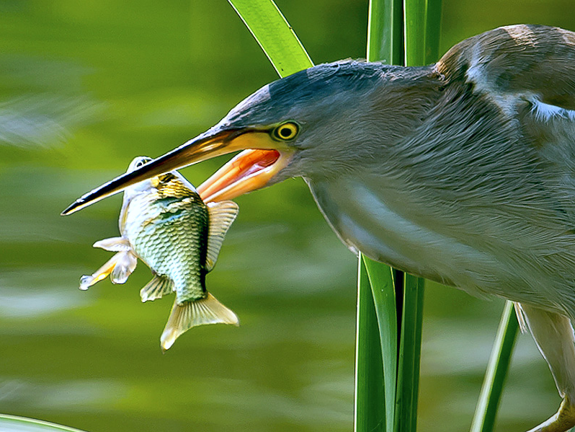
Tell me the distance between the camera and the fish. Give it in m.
0.279

